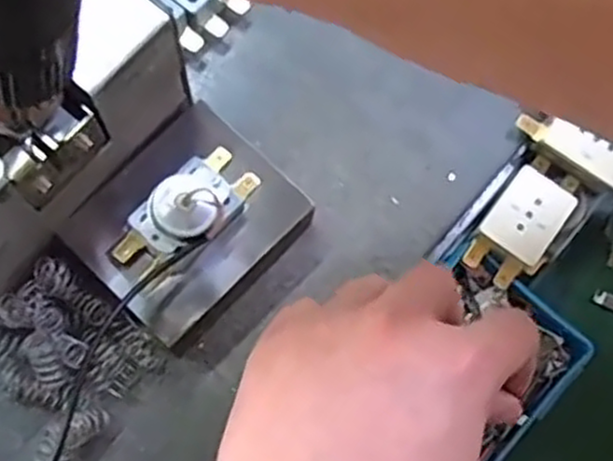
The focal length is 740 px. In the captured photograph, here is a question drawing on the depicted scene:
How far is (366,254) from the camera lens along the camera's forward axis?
1.043 ft

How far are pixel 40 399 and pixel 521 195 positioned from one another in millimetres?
214

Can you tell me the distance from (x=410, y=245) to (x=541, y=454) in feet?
0.357

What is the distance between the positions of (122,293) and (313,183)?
0.095m

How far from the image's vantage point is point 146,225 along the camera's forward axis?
276mm

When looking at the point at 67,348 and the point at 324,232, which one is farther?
the point at 324,232

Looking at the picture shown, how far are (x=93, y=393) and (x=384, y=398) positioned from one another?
13.1cm

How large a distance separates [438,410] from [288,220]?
10.9 cm

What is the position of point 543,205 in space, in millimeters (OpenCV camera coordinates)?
(99, -10, 320)

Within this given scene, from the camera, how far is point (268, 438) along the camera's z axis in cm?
20.5

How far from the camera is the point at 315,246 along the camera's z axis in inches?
12.43

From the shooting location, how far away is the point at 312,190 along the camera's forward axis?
320 millimetres

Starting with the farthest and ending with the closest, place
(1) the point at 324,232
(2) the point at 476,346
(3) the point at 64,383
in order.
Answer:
(1) the point at 324,232, (3) the point at 64,383, (2) the point at 476,346

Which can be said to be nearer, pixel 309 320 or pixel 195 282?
pixel 309 320

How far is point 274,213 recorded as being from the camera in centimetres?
29.4

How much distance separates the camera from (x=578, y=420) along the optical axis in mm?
334

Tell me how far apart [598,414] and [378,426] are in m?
0.174

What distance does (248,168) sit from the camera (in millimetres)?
297

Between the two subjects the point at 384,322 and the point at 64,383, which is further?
the point at 64,383

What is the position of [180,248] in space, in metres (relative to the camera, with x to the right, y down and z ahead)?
(-0.047, 0.007, 0.274)

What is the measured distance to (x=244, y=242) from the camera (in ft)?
0.948

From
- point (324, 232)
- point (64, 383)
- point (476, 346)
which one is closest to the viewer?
point (476, 346)

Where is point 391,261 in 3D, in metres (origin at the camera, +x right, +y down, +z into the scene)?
(0.036, 0.013, 0.318)
